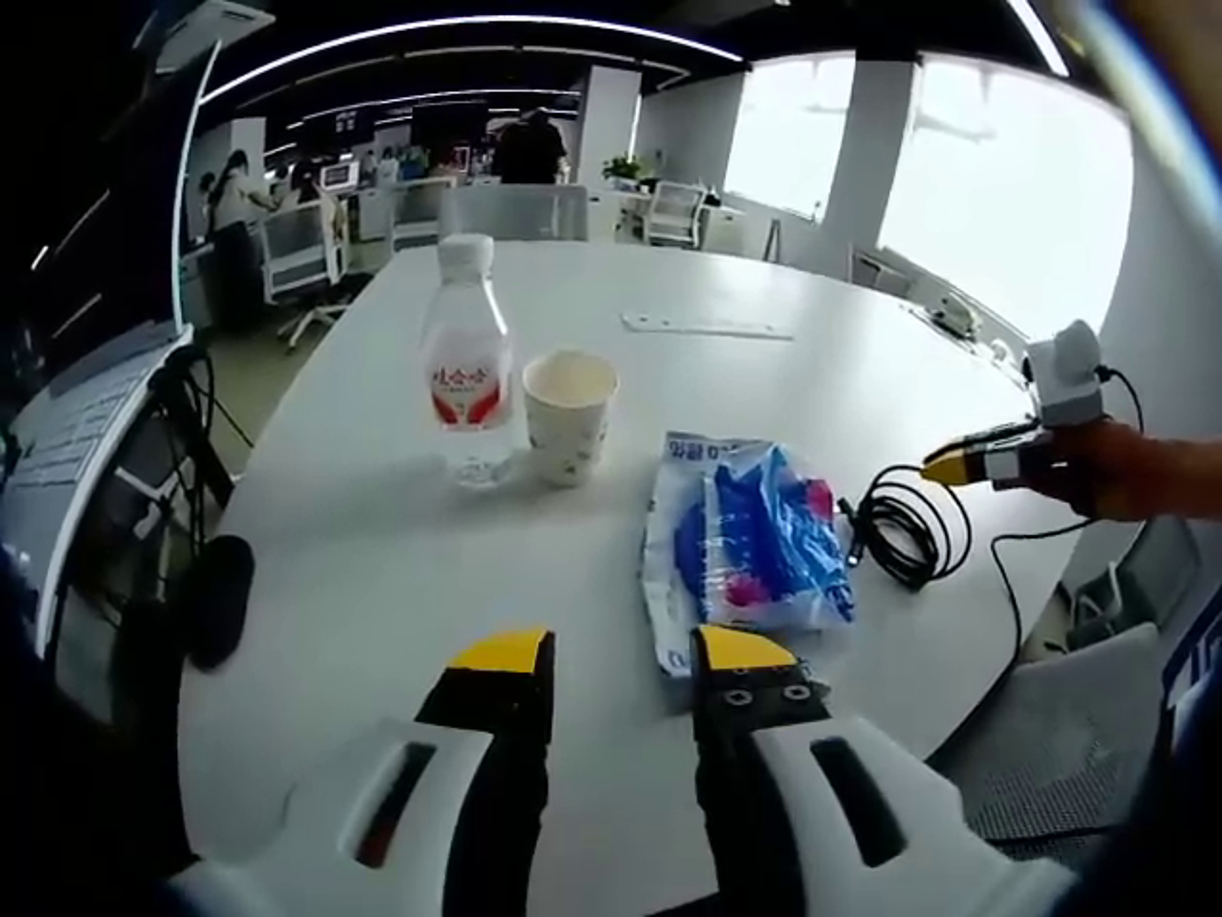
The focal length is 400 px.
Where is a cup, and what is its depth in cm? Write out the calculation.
Position in the image: (569, 386)
Endpoints: (570, 352), (570, 486)
Apparent span = 486 - 352 = 134 px
Physical span ~ 10.0 cm
Distance from the camera = focal length * physical span / apparent span = 400 * 10.0 / 134 = 29.9 cm
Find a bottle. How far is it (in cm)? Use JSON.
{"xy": [468, 354], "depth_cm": 21.4}
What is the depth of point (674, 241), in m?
3.03
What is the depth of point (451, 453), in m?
0.26
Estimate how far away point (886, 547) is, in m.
0.27
